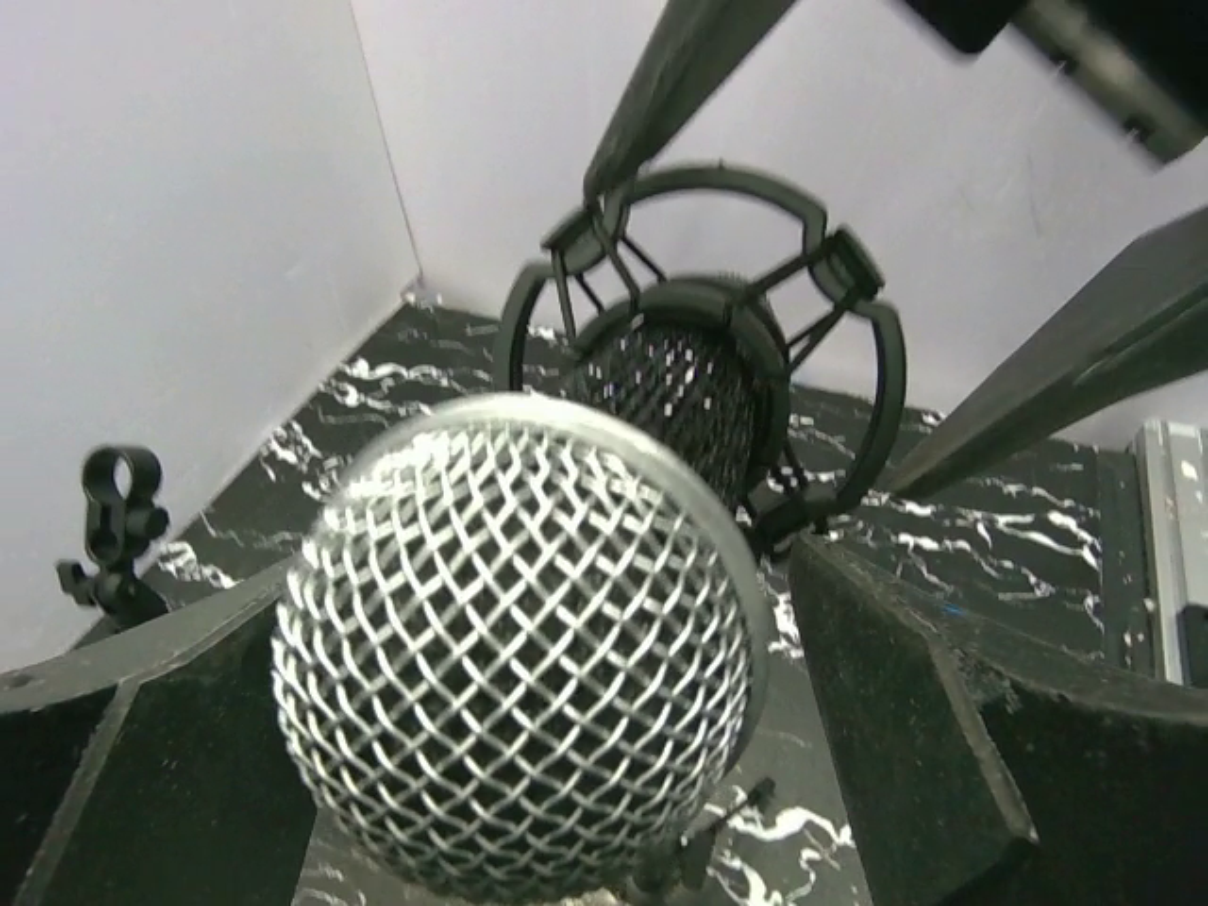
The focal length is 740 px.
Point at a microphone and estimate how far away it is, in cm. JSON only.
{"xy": [521, 637], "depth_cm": 8.2}
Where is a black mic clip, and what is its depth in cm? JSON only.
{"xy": [123, 523], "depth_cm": 34.1}
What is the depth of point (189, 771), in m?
0.08
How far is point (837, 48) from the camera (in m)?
0.53
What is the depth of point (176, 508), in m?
0.63
